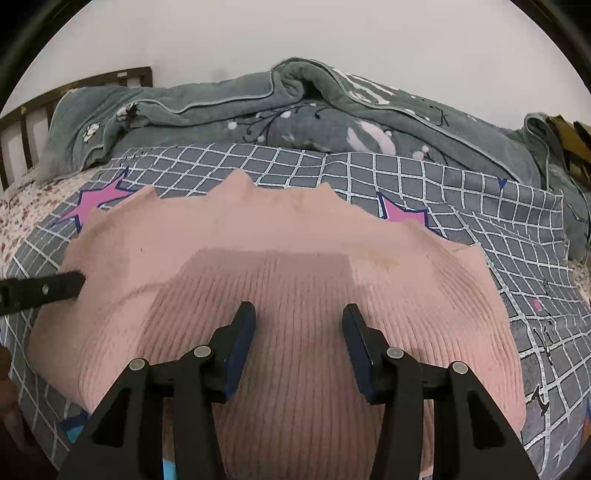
From the viewpoint of this photo, point (338,356) is 10.2cm away.
The actual distance between point (131,350) and point (409,167) is close to 40.9cm.
Comparing point (131,350) and point (485,188), the more distant object is point (485,188).
